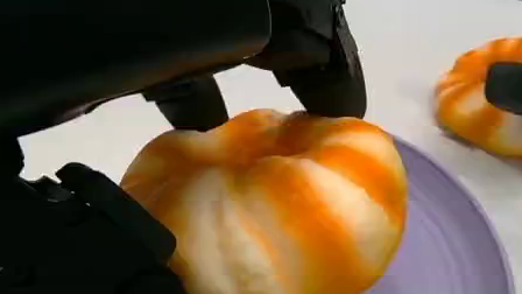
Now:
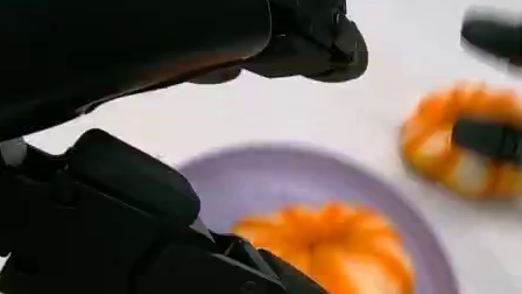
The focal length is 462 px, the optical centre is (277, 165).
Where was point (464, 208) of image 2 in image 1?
[512, 173]
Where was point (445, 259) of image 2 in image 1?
[491, 229]
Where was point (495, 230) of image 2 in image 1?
out of view
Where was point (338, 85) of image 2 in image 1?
[361, 52]
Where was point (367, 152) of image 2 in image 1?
[396, 119]
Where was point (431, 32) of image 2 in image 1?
out of view
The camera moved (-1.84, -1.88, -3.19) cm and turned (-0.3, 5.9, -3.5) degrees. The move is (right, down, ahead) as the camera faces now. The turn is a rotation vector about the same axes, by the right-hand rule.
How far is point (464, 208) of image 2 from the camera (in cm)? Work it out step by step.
Match in image 1: (512, 173)
Lens distortion: small
Corrected for the turn = (512, 173) rotated by (0.3, -5.9, 3.5) degrees = (454, 183)
Shift in y = 183 - 208 = -25 px
Pixels from centre = 183 - 165 = 18 px
Depth = (focal length * move down - pixels from centre * move ahead) / shift = (462 * (-1.88) - 18 * (-3.19)) / (-25) = (-868.56 - (-57.42)) / (-25) = -811.14 / (-25) = 32.4 cm
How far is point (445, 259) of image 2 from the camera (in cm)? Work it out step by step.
Match in image 1: (491, 229)
Lens distortion: small
Corrected for the turn = (491, 229) rotated by (0.3, -5.9, 3.5) degrees = (432, 235)
Shift in y = 235 - 259 = -24 px
Pixels from centre = 235 - 165 = 70 px
Depth = (focal length * move down - pixels from centre * move ahead) / shift = (462 * (-1.88) - 70 * (-3.19)) / (-24) = (-868.56 - (-223.3)) / (-24) = -645.26 / (-24) = 26.9 cm
